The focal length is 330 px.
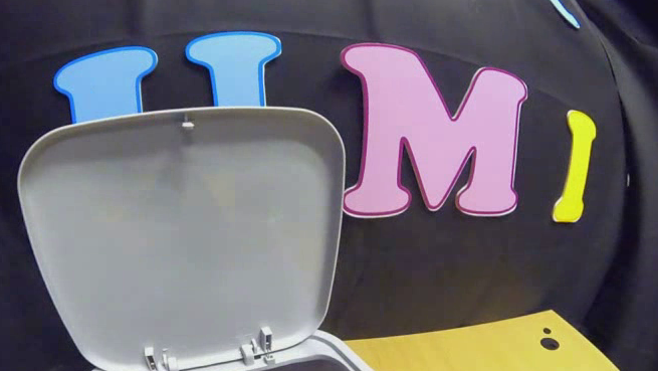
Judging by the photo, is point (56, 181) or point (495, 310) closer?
point (56, 181)

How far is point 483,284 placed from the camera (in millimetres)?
608

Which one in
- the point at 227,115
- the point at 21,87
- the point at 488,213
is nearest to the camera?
the point at 227,115

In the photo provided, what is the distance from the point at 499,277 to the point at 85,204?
2.387 ft

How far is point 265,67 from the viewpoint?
0.42m

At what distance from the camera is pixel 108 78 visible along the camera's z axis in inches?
14.07

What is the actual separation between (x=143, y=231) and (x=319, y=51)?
39.7 cm

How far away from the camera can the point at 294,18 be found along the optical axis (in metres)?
0.42

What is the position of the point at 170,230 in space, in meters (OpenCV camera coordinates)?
(-0.087, 0.026, 0.160)

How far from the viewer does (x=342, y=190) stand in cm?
21.7

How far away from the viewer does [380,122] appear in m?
0.48

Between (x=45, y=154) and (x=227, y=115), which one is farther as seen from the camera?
(x=227, y=115)

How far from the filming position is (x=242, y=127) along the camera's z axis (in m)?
0.17

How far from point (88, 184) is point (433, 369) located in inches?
26.18

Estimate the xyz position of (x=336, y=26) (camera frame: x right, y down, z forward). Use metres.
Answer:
(0.027, -0.276, 0.438)

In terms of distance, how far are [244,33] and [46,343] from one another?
0.79m

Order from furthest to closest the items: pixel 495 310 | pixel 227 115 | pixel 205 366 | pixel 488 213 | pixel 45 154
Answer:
pixel 495 310 > pixel 488 213 > pixel 205 366 > pixel 227 115 > pixel 45 154

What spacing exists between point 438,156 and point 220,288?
1.413ft

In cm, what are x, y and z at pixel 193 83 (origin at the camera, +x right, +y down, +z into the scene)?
(-17.4, -16.9, 40.0)

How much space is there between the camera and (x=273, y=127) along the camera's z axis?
0.588ft

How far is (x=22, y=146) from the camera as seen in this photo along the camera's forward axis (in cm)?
33.9

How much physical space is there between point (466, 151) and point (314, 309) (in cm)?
41.8

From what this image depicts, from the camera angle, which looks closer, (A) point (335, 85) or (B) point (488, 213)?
(A) point (335, 85)
